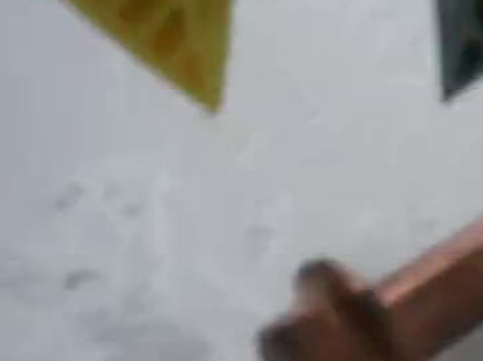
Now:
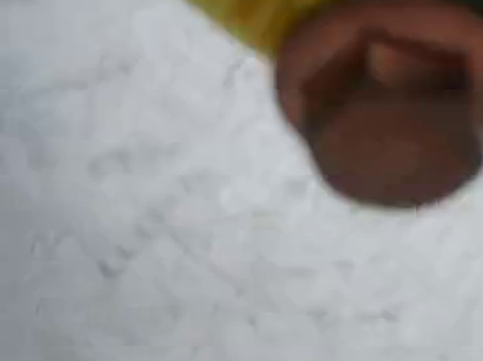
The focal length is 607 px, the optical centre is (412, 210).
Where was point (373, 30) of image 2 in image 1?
moved
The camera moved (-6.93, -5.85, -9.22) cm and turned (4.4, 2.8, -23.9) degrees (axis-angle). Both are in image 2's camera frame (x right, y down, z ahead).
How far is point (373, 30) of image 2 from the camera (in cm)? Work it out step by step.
In image 1: it moved, so can't triangulate
Depth ≈ 7.7 cm
